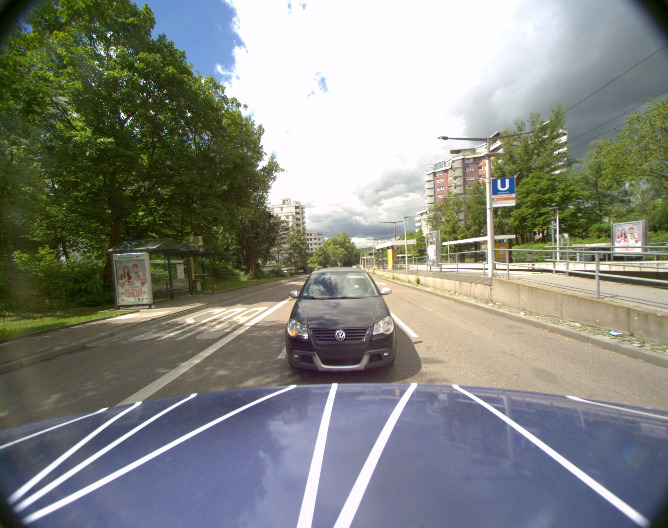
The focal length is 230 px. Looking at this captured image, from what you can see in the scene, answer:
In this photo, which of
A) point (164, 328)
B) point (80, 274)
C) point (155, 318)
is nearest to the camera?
point (164, 328)

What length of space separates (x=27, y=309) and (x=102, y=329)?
20.4 feet

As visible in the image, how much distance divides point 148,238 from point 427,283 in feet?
60.0

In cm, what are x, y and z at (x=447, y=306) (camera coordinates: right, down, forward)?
(409, 145, 856)

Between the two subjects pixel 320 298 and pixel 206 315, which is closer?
pixel 320 298

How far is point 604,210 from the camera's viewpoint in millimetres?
42240

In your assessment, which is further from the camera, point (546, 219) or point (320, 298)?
point (546, 219)

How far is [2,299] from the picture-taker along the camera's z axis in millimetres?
9170

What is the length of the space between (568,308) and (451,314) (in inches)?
112

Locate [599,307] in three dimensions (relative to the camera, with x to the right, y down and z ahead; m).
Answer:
(5.04, 0.78, 4.47)

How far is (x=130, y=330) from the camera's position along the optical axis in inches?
251

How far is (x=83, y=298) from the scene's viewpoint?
11558 mm

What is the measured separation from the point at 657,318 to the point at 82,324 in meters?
13.2

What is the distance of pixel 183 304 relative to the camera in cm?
1095

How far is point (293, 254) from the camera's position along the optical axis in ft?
148

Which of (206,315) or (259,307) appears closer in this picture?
(206,315)

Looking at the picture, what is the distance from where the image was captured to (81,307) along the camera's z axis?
1050 cm

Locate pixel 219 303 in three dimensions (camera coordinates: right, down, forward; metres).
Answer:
(-5.31, 1.67, 10.74)

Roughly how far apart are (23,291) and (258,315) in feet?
36.9

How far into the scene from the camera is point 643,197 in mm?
30290

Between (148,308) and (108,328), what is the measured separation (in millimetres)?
2579

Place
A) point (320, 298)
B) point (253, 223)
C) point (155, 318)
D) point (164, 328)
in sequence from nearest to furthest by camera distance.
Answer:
point (320, 298)
point (164, 328)
point (155, 318)
point (253, 223)

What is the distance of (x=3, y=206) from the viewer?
5680 millimetres
